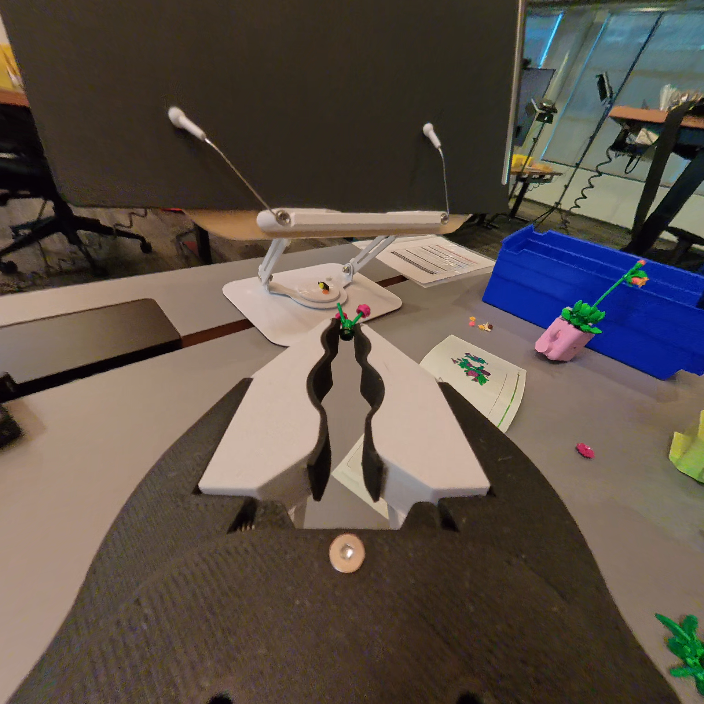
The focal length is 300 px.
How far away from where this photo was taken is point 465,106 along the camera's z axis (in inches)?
12.81

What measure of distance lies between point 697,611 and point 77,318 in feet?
1.870

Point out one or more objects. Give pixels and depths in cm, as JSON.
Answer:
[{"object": "tall stem", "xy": [610, 290], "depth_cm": 35.3}, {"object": "white stand", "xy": [316, 301], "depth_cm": 40.3}, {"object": "yellow-green bag", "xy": [689, 453], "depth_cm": 27.5}]

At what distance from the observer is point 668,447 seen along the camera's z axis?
30.7 cm

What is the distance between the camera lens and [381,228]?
302 mm

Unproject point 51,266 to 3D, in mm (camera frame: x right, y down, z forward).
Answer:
(-1578, -448, 1551)

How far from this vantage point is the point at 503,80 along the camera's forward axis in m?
0.346

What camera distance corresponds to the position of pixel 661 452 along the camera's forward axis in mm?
298

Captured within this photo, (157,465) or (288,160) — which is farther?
(288,160)

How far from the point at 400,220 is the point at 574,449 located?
281 mm

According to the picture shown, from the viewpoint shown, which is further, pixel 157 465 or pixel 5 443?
pixel 5 443

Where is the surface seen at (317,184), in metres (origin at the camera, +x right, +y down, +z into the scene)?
(-0.031, -0.148, 0.261)

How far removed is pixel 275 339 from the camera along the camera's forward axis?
33.5 centimetres

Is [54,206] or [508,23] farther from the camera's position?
[54,206]

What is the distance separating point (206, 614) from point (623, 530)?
0.313m

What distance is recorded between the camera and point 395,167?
299 mm

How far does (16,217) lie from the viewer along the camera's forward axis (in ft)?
6.345

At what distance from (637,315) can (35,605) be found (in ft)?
1.999
